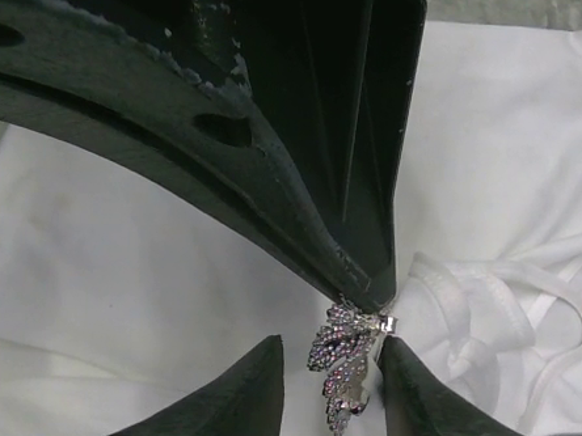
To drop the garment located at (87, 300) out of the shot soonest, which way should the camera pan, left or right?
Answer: right
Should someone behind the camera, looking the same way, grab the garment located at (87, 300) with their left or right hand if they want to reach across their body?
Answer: right
